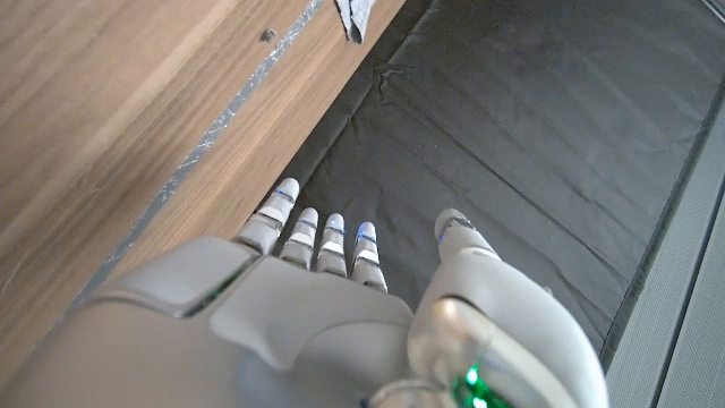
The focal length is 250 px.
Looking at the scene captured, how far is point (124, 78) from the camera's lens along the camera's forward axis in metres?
0.137

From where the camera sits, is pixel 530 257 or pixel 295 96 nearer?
pixel 295 96

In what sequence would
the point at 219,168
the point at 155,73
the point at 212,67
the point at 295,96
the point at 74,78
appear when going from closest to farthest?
the point at 74,78
the point at 155,73
the point at 212,67
the point at 219,168
the point at 295,96

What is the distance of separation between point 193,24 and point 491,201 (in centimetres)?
56.8

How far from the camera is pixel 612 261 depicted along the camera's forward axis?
58.1 cm

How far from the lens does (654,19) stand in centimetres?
67.9

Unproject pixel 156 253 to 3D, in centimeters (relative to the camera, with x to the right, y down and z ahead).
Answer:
(-21.5, 4.3, 26.8)

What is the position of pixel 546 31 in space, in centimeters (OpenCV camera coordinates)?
(47.1, -41.4, 62.8)

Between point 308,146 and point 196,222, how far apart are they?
0.260 metres

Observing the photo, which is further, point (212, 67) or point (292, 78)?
point (292, 78)

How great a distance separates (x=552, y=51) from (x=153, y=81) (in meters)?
0.821

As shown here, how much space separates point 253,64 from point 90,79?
126mm

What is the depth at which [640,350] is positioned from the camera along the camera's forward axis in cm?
56.6

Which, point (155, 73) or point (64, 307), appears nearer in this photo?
point (155, 73)

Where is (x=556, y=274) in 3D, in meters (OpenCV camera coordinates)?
(0.441, 0.132, 0.557)

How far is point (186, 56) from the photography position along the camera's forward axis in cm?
16.2

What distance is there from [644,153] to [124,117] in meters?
0.985

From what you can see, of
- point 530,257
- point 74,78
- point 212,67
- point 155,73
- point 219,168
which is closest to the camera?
point 74,78

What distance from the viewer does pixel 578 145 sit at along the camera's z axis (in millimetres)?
604

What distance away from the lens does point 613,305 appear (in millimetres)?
569

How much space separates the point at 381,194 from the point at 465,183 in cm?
19.0

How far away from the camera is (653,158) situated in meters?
0.632

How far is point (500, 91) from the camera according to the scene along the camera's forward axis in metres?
0.589
